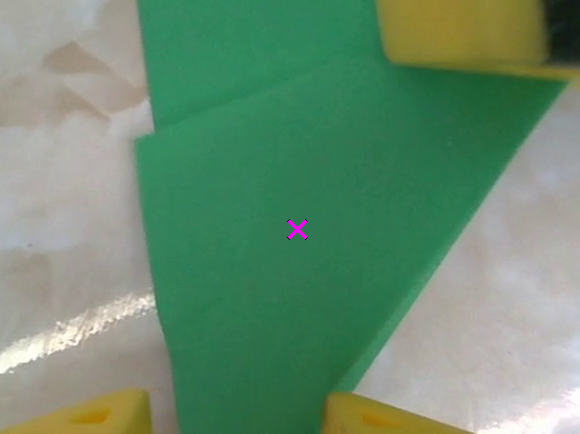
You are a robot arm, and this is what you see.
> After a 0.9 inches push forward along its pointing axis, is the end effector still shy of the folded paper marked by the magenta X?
yes
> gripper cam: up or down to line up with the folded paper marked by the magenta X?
From the wrist cam's viewpoint, getting the tool on the folded paper marked by the magenta X means going up.
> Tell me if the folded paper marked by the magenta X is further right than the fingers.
yes
